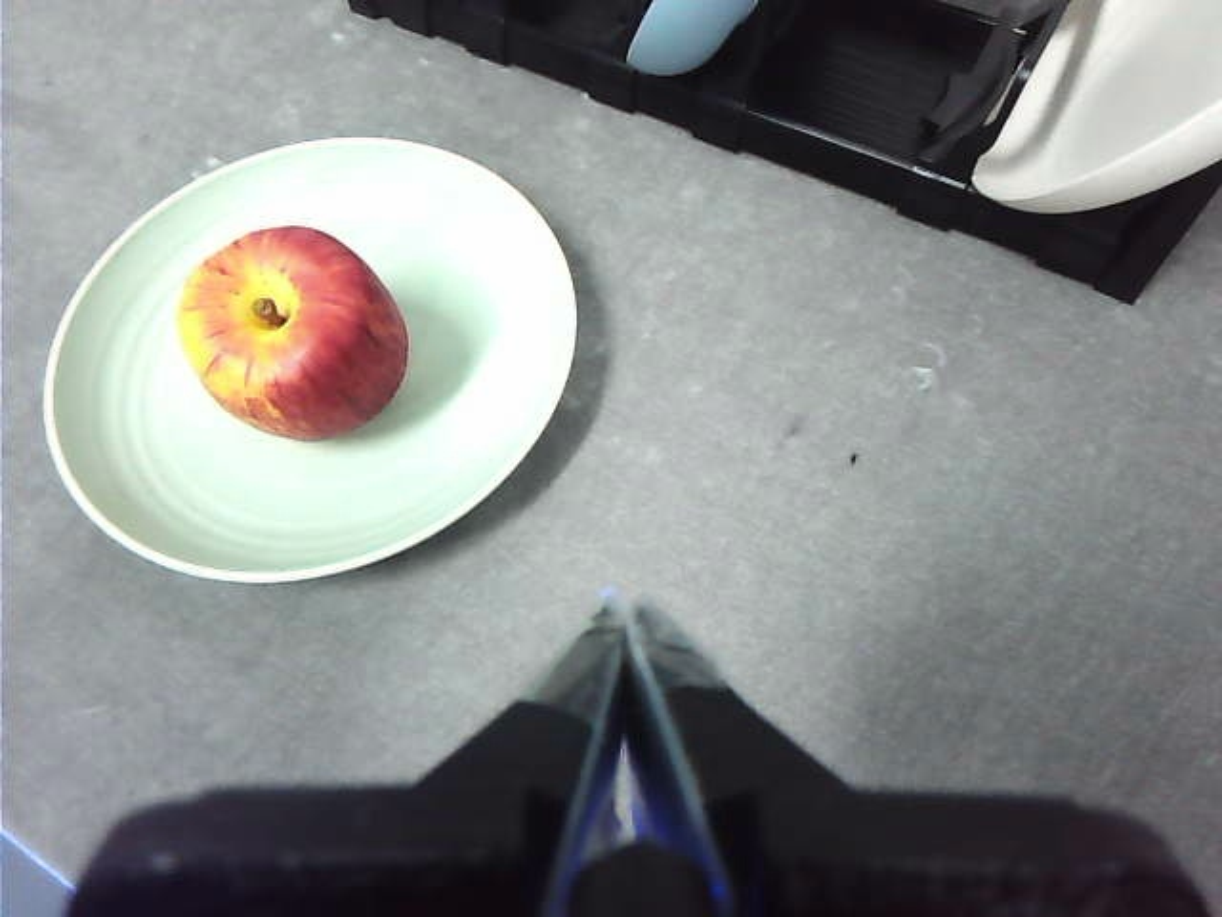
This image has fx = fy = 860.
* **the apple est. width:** 6.5 centimeters
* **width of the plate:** 19.5 centimeters
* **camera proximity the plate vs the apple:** the apple
